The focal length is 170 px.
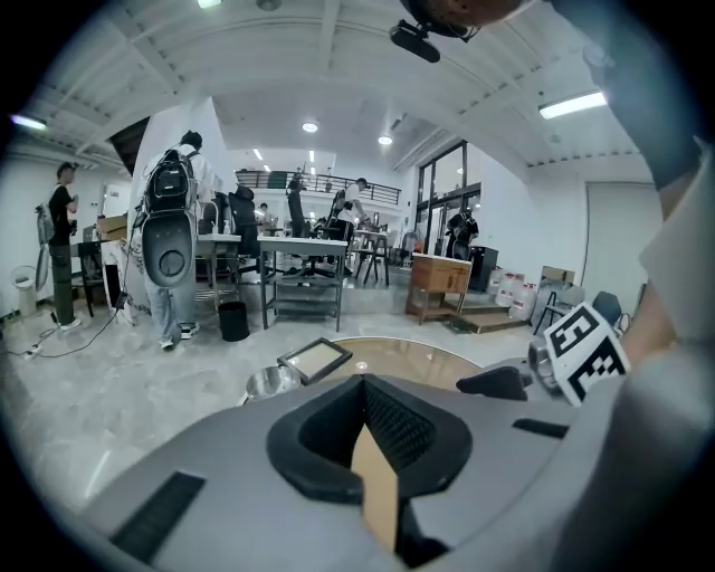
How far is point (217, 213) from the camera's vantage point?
1273 mm

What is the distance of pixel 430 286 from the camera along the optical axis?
5.573 feet

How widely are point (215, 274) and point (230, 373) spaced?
795 millimetres

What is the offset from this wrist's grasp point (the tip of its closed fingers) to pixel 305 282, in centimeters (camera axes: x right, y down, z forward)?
(-47.1, -12.2, 129.1)

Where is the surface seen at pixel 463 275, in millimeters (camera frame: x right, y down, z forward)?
(1159, -165, 1717)

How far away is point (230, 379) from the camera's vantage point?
76.7 cm

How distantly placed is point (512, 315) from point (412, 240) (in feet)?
15.000

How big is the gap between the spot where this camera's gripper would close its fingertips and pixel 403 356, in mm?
444

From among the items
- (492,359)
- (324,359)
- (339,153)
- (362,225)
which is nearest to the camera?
(324,359)

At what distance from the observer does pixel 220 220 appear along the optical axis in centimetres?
133.3

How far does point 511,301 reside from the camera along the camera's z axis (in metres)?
2.045

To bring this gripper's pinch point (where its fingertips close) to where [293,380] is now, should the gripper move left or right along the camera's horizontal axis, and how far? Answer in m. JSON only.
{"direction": "left", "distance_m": 0.142}

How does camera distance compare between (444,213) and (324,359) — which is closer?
(324,359)

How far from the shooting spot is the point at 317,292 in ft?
5.938

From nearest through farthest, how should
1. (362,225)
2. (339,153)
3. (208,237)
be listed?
1. (208,237)
2. (362,225)
3. (339,153)

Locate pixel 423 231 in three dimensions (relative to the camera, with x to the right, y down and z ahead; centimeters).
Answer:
(236.8, -215.4, 581.2)

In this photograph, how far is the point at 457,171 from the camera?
402.7cm

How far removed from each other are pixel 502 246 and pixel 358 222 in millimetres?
2848

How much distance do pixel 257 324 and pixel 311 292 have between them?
639mm

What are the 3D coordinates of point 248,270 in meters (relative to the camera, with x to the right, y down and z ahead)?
(-1.297, -0.224, 1.755)

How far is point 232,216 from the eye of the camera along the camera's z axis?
60.16 inches

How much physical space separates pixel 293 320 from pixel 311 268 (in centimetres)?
67.2

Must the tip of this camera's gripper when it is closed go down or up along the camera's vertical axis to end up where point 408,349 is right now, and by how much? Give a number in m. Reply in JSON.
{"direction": "down", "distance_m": 0.140}

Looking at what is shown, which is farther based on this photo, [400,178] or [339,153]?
[400,178]

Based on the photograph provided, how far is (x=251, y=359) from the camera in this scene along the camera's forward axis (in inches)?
38.28

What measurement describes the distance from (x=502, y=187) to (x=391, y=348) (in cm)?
422.5

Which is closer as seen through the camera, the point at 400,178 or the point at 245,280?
the point at 245,280
